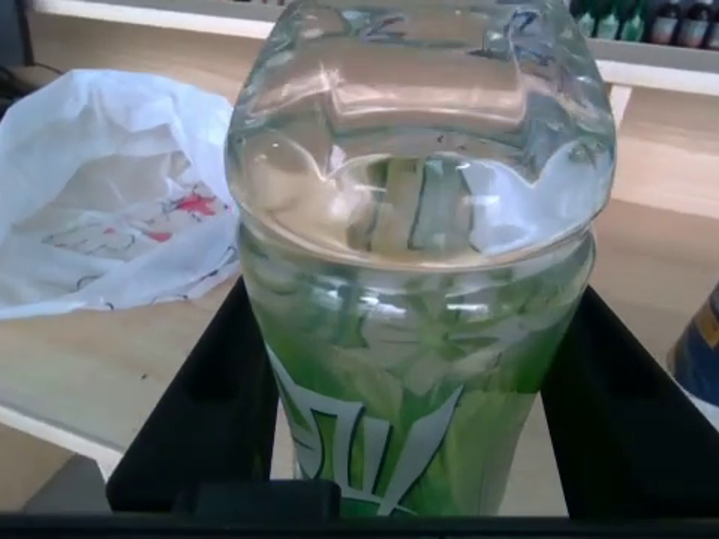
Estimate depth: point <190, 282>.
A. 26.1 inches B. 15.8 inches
B. 15.8 inches
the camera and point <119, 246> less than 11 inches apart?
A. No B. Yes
A. No
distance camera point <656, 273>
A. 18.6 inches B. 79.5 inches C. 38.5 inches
A. 18.6 inches
